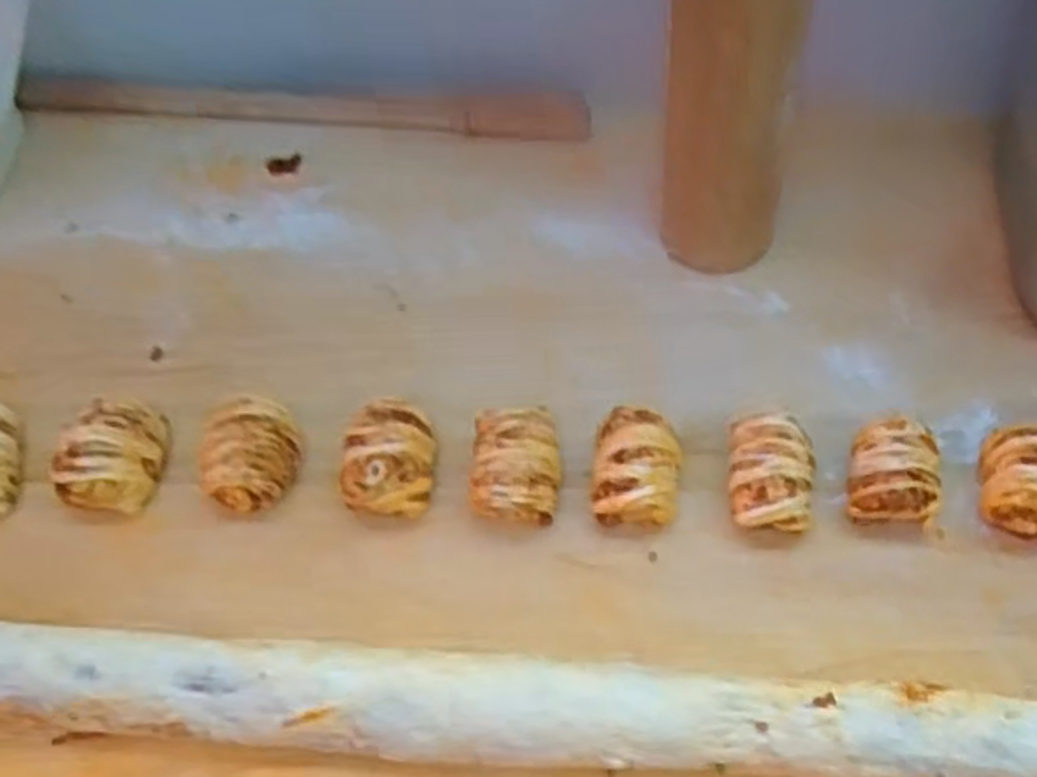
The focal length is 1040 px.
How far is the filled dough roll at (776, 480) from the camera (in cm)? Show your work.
Edge pixels: (771, 413), (771, 530)
Physical size ≈ 7.3 cm
Size in pixels = 530 - 413 = 117 px
Depth = focal length × physical size / size in pixels = 1040 × 7.3 / 117 = 64.9 cm
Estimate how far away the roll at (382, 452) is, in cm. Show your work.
Edge pixels: (387, 399), (387, 517)
Physical size ≈ 7.3 cm
Size in pixels = 517 - 399 = 118 px
Depth = focal length × physical size / size in pixels = 1040 × 7.3 / 118 = 64.3 cm
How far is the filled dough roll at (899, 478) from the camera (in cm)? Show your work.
Edge pixels: (893, 416), (893, 523)
Physical size ≈ 6.8 cm
Size in pixels = 523 - 416 = 107 px
Depth = focal length × physical size / size in pixels = 1040 × 6.8 / 107 = 66.1 cm
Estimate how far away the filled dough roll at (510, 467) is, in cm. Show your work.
Edge pixels: (517, 408), (517, 524)
Physical size ≈ 7.2 cm
Size in pixels = 524 - 408 = 116 px
Depth = focal length × physical size / size in pixels = 1040 × 7.2 / 116 = 64.6 cm
